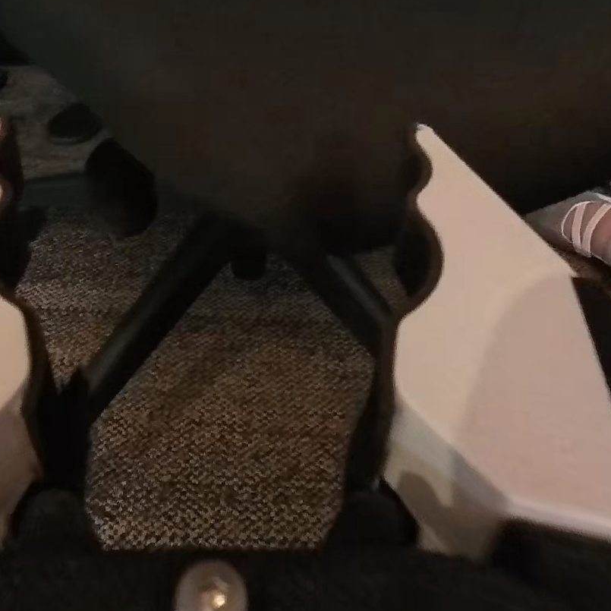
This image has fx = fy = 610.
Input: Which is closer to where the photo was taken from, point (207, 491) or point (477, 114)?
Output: point (477, 114)
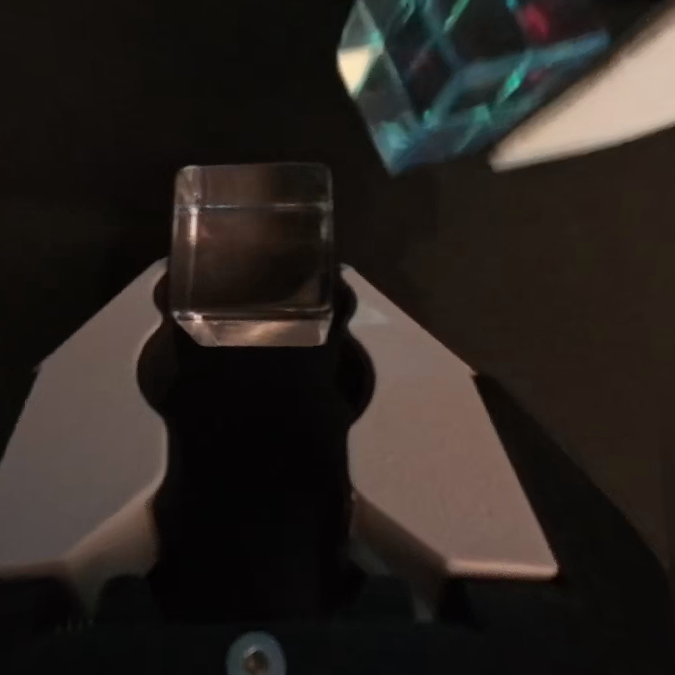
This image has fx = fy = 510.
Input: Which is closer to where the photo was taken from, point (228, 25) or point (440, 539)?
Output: point (440, 539)
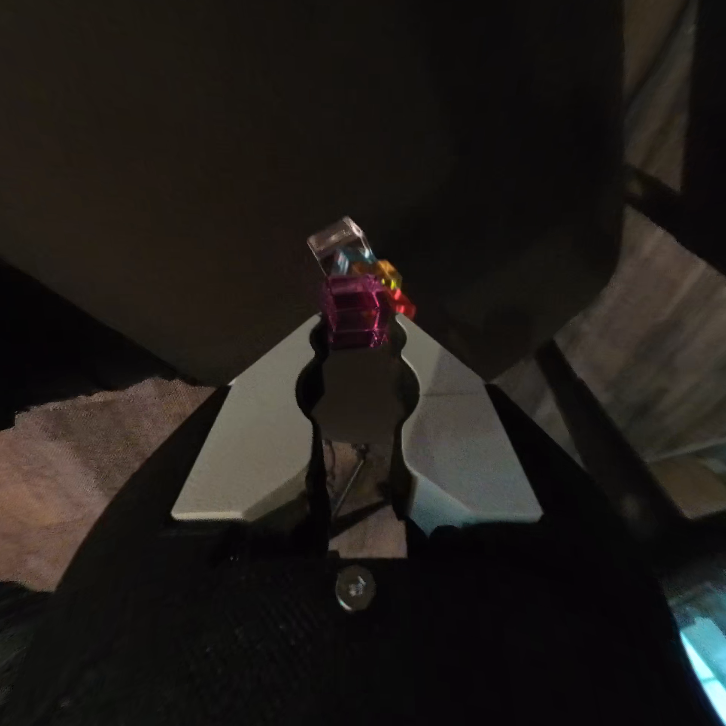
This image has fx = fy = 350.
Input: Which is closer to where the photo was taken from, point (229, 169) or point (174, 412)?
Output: point (229, 169)
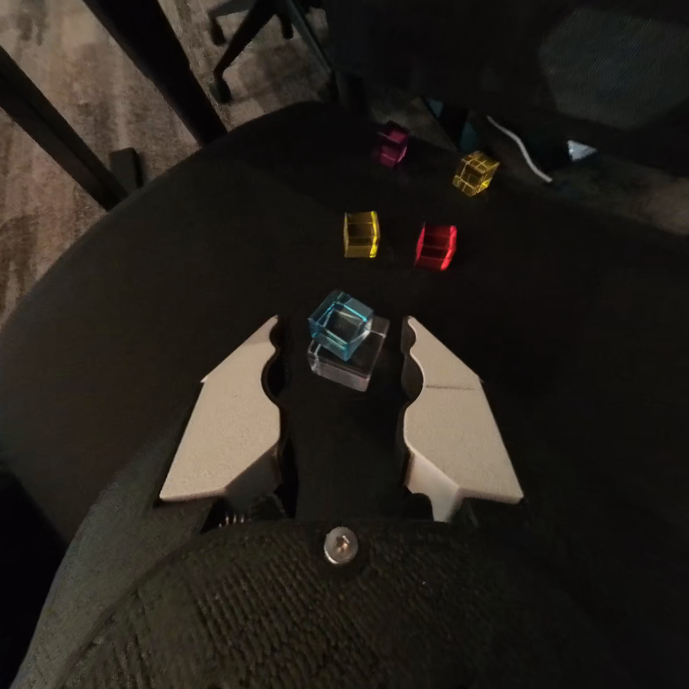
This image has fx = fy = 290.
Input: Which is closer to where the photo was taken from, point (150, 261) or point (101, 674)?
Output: point (101, 674)
